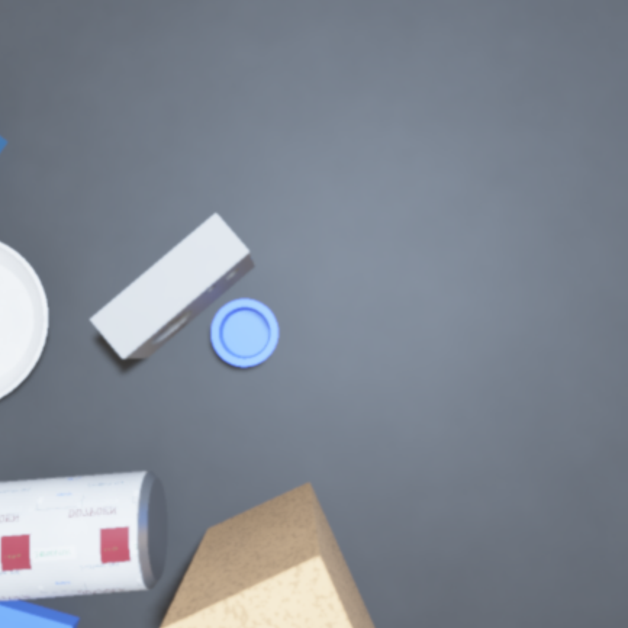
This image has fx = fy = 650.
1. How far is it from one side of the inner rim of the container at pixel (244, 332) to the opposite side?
0.033 m
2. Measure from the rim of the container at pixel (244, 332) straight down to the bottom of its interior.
0.014 m
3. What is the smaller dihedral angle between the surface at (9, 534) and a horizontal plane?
18 deg
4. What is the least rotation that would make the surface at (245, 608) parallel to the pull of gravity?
90 deg
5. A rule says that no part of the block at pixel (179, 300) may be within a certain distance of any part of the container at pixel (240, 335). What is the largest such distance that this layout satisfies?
0.009 m
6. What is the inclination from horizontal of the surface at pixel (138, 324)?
0 deg
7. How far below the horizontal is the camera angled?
86 deg
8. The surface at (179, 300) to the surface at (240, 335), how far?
0.068 m
